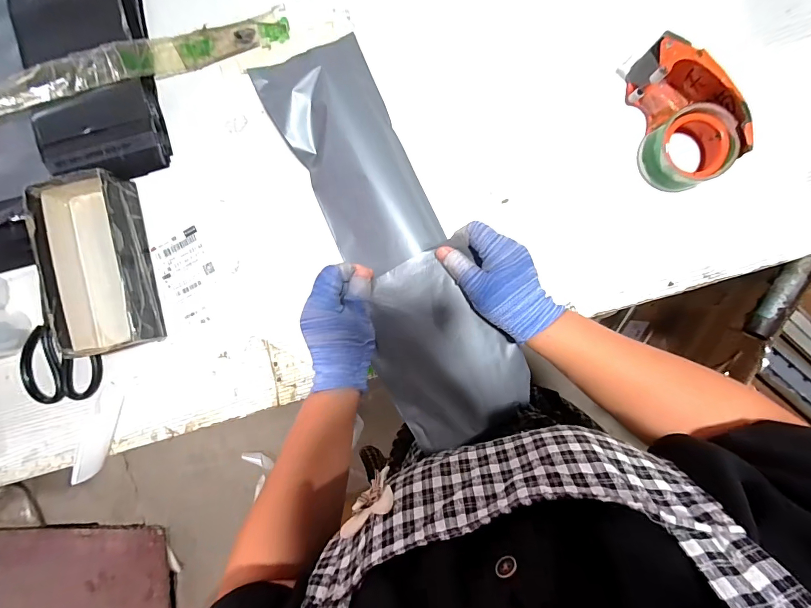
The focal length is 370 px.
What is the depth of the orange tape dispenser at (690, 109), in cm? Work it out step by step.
Opposite edges: (634, 61), (722, 173)
Actual size ≈ 16.0 cm
Size in the image = √((722 − 634)² + (173 − 61)²) = 142 px
Depth = focal length × actual size / size in the image = 370 × 16.0 / 142 = 41.7 cm
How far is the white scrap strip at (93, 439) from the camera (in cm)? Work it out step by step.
Opposite edges: (112, 382), (77, 484)
Actual size ≈ 14.5 cm
Size in the image = √((112 − 77)² + (484 − 382)²) = 108 px
Depth = focal length × actual size / size in the image = 370 × 14.5 / 108 = 49.7 cm
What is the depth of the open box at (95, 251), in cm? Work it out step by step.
Opposite edges: (73, 173), (114, 351)
Actual size ≈ 23.5 cm
Size in the image = √((114 − 73)² + (351 − 173)²) = 183 px
Depth = focal length × actual size / size in the image = 370 × 23.5 / 183 = 47.5 cm
